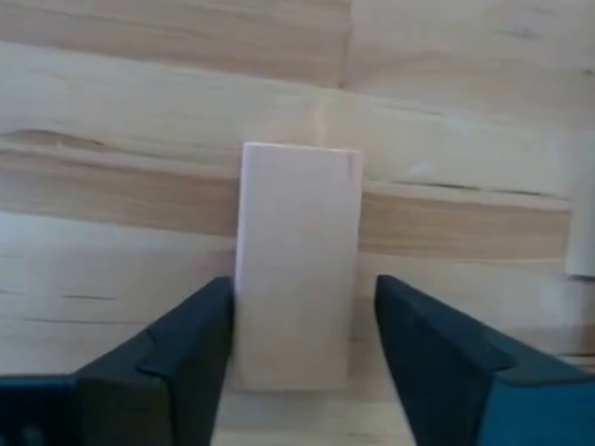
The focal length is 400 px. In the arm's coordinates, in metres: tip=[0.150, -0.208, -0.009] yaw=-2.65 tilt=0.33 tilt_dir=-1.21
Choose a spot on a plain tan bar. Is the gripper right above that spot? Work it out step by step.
Plain tan bar: at (299, 236)
Going straight down, the gripper lands at: (309, 291)
Offset right in the image ≈ -0.004 m
Offset up in the image ≈ 0.016 m
Image right, in the arm's axes = (cos(yaw), sin(yaw)) = (cos(-2.65), sin(-2.65)) = (-0.882, -0.472)
Image up, in the arm's axes = (-sin(yaw), cos(yaw)) = (0.472, -0.882)
Move = offset right · image right + offset up · image up = -0.004 · (-0.882, -0.472) + 0.016 · (0.472, -0.882) = (0.011, -0.012) m
New position = tip + move = (0.150, -0.208) + (0.011, -0.012) = (0.161, -0.220) m
Distance to move = √(0.011² + (-0.012)²) = 0.016 m
Lined up (within 0.02 m)? 0.016 < 0.02, so yes
